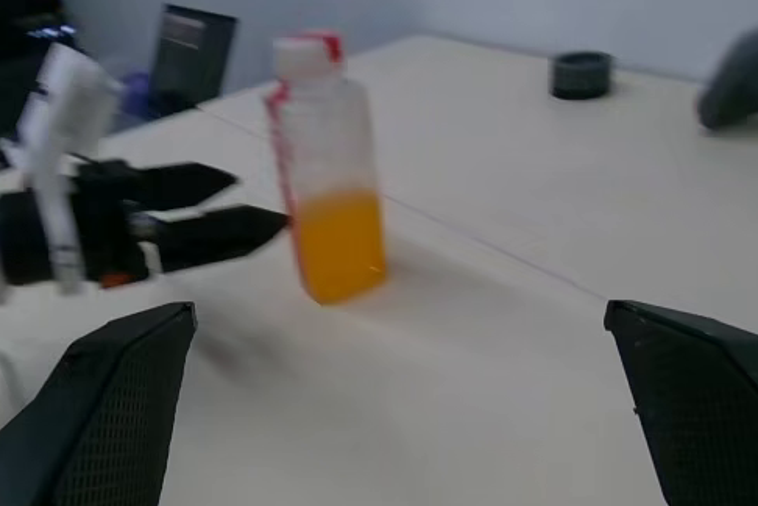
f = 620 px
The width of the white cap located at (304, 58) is 2.3 cm.
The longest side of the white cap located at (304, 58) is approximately 3.3 cm.
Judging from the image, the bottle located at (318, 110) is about 14.9 cm long.
